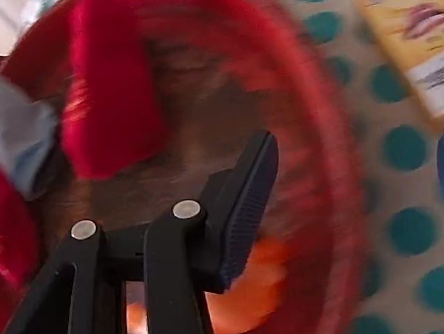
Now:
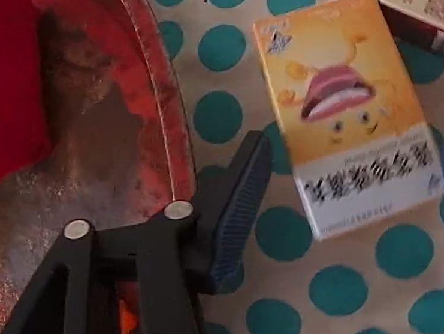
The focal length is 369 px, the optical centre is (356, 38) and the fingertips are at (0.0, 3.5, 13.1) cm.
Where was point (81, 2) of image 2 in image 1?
[180, 22]
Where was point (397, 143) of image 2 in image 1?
out of view
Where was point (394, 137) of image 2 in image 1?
out of view
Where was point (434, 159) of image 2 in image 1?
out of view
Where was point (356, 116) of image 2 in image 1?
out of view
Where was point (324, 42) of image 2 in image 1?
out of view
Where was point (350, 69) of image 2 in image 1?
[430, 3]
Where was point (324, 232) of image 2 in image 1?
[443, 108]
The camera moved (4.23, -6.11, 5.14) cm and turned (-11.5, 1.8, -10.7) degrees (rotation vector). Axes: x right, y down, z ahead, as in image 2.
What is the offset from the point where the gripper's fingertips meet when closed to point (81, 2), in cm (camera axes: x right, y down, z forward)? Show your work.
Same point in image 1: (180, 22)
Lens distortion: noticeable, but triangulation still works here
With the camera's turn undone = (180, 22) rotated by (11.5, -1.8, 10.7) degrees = (172, -90)
Disparity in y = -90 - 2 = -92 px
Pixels from centre = -90 - 38 = -128 px
Depth = (focal length * move down - pixels from centre * move ahead) / disparity = (369 * (-6.11) - (-128) * 5.14) / (-92) = (-2254.59 - (-657.92)) / (-92) = -1596.67 / (-92) = 17.4 cm
Right of the camera ≈ -16.3 cm
Down from the camera ≈ -2.1 cm
Offset = (right, down, depth) - fingertips = (-16.3, -2.1, 17.4) - (0.0, 3.5, 13.1) = (-16.3, -5.6, 4.3) cm
If I closed now, would that point be between the fingertips? no
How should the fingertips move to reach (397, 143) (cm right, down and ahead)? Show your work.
Same point in image 1: out of view, so can't triangulate
Depth ≈ 12.6 cm
Right of the camera = (x - centre x) * depth / focal length = (397 - 356) * 12.6 / 369 = 1.4 cm
Down from the camera = (y - centre y) * depth / focal length = (143 - 38) * 12.6 / 369 = 3.6 cm
Offset = (right, down, depth) - fingertips = (1.4, 3.6, 12.6) - (0.0, 3.5, 13.1) = (1.4, 0.1, -0.5) cm
If I closed now, would that point be between the fingertips? yes
